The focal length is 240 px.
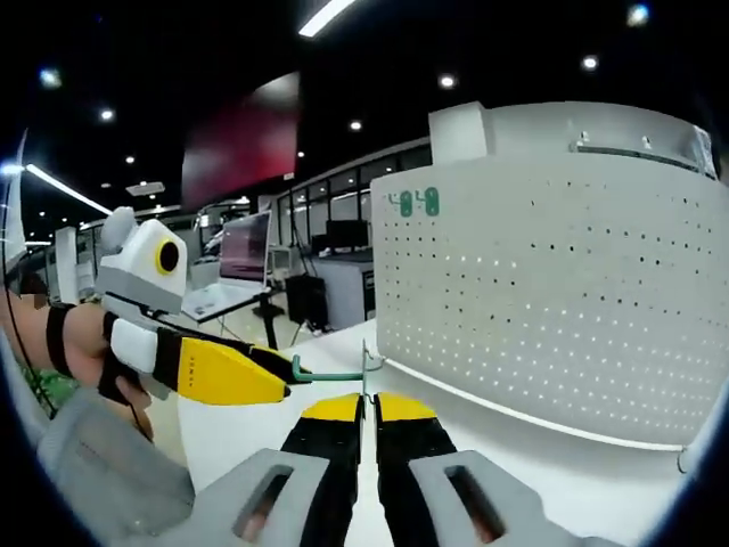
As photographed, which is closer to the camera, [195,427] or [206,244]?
[195,427]

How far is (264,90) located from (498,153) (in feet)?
8.594

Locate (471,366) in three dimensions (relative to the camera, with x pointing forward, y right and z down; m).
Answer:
(0.338, 0.163, 0.134)

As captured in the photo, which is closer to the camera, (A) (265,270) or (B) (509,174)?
(B) (509,174)

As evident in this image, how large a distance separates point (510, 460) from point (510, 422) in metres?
0.078

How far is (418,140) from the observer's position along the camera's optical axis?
10.917 ft

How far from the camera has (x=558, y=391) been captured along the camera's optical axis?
0.738 feet

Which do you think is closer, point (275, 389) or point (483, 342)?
point (275, 389)

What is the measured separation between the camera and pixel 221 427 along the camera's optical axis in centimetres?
27.4

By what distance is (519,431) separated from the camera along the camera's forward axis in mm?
244

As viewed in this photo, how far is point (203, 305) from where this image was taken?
0.579 metres

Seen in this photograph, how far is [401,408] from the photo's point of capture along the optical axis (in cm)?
9.0

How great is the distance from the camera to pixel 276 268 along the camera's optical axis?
507.4 cm

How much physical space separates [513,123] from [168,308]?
3128 millimetres

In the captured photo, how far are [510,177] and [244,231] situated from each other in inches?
31.14

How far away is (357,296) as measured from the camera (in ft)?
7.763

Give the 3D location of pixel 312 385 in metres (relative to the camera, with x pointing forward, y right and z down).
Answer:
(0.412, -0.103, 0.195)

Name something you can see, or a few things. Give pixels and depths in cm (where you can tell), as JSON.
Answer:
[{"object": "mounting plate", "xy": [547, 308], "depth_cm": 24.0}, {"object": "green hook", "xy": [342, 377]}]
